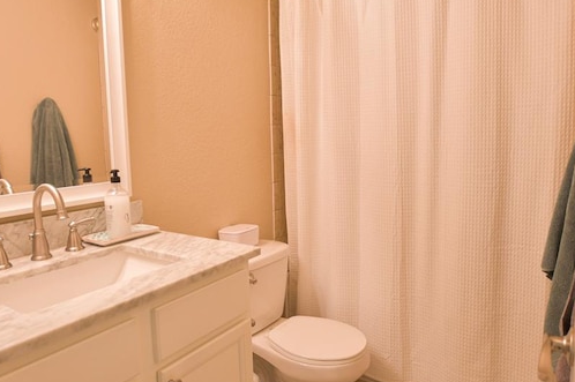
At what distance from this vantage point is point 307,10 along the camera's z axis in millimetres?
2046

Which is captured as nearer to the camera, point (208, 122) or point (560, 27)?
point (560, 27)

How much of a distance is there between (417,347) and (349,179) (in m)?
0.81

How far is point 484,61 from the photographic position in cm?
164

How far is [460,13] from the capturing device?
65.6 inches

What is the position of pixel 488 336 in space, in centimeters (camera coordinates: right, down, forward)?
(81, 58, 176)

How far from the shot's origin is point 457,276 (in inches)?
70.4

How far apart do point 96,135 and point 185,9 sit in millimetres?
635

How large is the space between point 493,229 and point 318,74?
3.39 ft

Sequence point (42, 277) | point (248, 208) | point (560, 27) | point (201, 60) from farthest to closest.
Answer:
point (248, 208) > point (201, 60) > point (560, 27) > point (42, 277)

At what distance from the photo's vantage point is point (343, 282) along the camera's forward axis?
6.85 ft

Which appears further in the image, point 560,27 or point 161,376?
point 560,27

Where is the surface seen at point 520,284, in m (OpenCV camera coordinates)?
(0.90, 0.36, 1.68)

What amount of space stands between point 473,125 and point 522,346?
881 mm

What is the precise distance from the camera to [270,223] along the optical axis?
231 centimetres

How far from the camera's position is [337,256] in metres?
2.08

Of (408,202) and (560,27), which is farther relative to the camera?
(408,202)

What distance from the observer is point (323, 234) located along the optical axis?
213 centimetres

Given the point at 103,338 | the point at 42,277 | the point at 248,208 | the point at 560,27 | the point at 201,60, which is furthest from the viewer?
the point at 248,208

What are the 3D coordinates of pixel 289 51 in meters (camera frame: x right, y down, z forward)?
(0.01, -0.69, 2.13)

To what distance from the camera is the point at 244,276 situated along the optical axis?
1.31m

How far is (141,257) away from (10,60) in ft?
2.23

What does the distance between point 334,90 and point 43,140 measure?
3.92 ft
